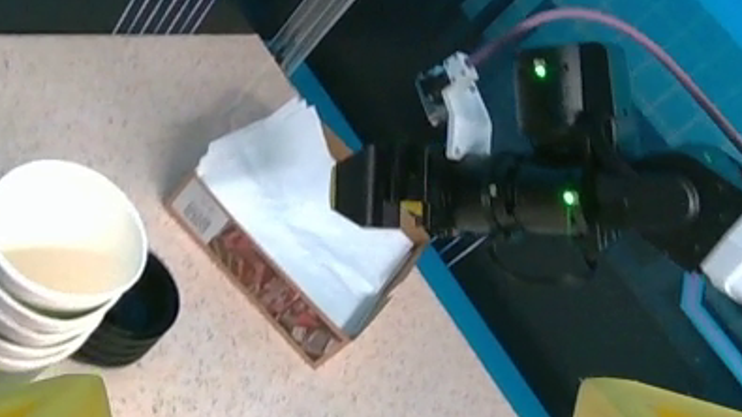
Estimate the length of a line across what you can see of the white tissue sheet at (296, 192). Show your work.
True span ≈ 21.6 cm
Endpoints: (244, 127), (379, 293)
Span in pixels = √((379 - 244)² + (293 - 127)²) = 214 px
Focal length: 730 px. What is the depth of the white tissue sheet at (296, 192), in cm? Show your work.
Depth = focal length × true span / span in pixels = 730 × 21.6 / 214 = 73.7 cm
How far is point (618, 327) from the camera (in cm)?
78.8
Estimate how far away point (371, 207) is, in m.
0.523
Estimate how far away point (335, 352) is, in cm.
64.8
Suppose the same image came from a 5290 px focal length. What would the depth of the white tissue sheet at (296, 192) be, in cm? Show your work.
Depth = focal length × true span / span in pixels = 5290 × 21.6 / 214 = 533.9 cm
